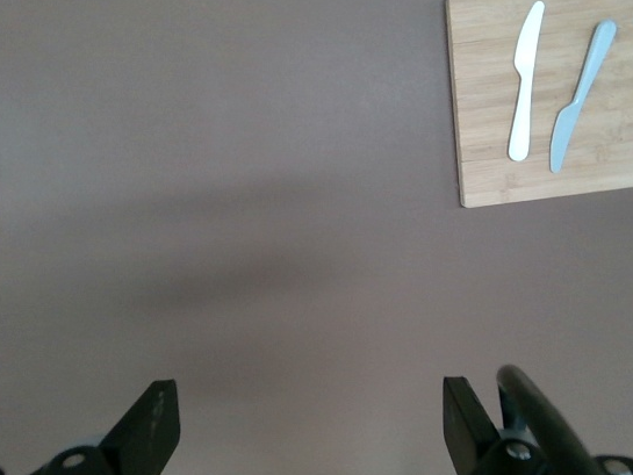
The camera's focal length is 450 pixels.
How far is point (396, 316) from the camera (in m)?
0.567
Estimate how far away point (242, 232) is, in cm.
54.2
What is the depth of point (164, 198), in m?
0.532
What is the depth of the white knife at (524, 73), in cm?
49.4
